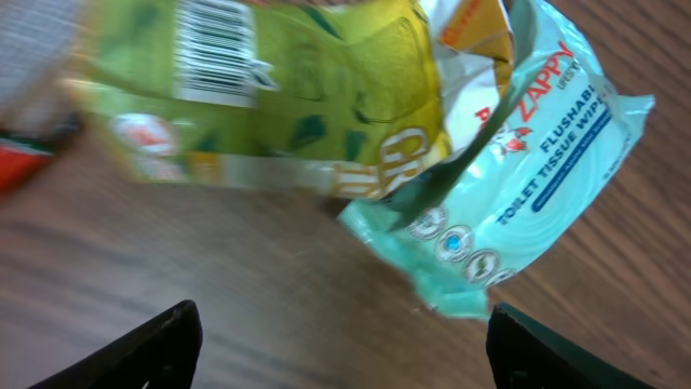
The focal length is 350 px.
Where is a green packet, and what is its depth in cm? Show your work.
Pixel: (531, 182)
Edges: (410, 276), (593, 53)
Span in the image = √((593 - 410)² + (276 - 53)²) = 288 px
True span ≈ 10.2 cm
Distance = focal length × true span / span in the image = 350 × 10.2 / 288 = 12.4 cm
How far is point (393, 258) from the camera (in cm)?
12.7
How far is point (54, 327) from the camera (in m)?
0.151
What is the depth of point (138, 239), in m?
0.149
